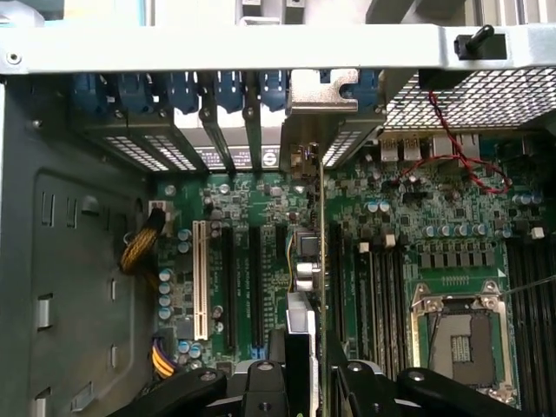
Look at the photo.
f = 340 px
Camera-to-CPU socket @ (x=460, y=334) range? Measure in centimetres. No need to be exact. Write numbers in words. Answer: twenty-six centimetres
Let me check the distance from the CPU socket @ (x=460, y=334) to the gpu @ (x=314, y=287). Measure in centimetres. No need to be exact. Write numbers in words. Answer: nineteen centimetres
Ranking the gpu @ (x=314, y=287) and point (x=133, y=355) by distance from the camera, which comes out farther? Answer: point (x=133, y=355)
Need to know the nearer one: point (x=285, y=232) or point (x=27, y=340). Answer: point (x=27, y=340)
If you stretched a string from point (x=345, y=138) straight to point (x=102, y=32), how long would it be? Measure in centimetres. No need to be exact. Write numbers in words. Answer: twelve centimetres
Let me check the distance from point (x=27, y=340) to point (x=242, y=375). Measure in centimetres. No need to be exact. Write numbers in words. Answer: nine centimetres
